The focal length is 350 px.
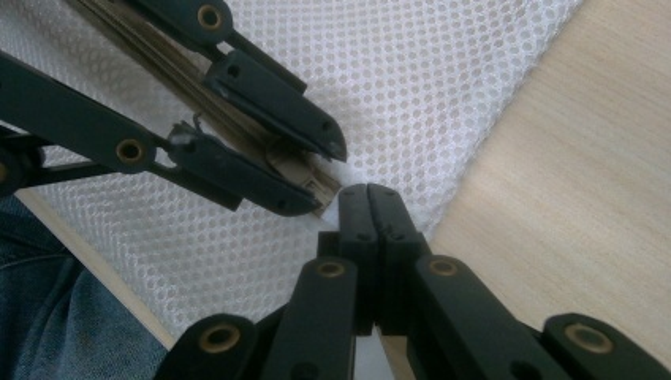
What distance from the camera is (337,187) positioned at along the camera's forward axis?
11.2 cm

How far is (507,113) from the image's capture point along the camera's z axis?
0.114 metres

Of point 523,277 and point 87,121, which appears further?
point 523,277

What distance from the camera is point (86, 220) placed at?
0.416 ft

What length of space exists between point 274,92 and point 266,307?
0.066 m

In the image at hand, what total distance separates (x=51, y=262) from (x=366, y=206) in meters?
0.255

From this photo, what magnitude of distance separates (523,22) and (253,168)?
0.318ft

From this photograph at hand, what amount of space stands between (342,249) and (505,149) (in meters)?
0.076

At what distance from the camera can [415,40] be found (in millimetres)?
117

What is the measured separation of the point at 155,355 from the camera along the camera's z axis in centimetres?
16.8

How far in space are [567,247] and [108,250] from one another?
155 millimetres

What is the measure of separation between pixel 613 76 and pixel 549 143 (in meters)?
0.030

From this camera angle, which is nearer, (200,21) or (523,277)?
(200,21)

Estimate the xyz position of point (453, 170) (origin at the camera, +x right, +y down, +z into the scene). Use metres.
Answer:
(0.036, -0.006, 0.105)

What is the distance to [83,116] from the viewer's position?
2.71 inches

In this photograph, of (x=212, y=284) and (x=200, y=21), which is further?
(x=212, y=284)

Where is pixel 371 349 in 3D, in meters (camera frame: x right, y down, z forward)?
(0.010, 0.045, 0.096)

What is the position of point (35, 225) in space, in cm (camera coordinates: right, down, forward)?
(-21.3, 2.6, 24.3)

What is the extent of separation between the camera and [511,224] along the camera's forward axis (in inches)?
4.31

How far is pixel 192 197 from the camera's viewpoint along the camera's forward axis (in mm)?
118

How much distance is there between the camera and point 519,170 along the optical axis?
0.111 meters
